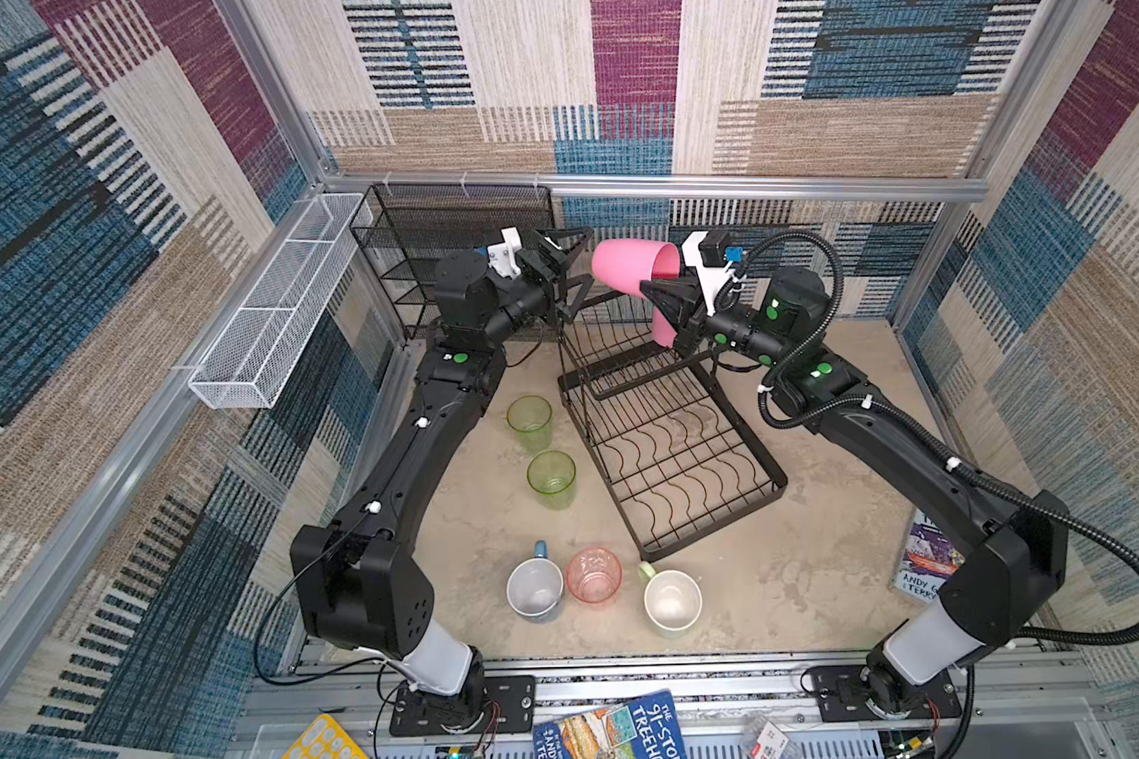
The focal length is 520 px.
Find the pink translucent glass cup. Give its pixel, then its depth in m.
(594, 574), 0.862 m
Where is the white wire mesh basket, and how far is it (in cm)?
(263, 333), 75.1 cm
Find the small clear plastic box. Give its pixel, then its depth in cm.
(767, 744), 69.9 cm
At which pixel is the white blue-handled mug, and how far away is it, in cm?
(534, 585), 82.9 cm
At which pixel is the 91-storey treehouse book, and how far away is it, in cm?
(637, 734), 70.3 cm
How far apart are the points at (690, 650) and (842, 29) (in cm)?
97.7
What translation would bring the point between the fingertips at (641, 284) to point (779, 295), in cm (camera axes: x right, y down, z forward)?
13.8, 3.5, -13.6
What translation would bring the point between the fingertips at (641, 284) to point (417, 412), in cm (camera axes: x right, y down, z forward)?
-23.2, 15.5, -14.0
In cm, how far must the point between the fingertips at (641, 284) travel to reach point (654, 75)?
40.0
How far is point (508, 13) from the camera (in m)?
0.762
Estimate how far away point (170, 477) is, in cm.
64.2
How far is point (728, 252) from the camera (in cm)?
56.0
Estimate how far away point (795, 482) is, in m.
0.981
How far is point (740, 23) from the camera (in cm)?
78.0
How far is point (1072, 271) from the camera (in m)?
0.777
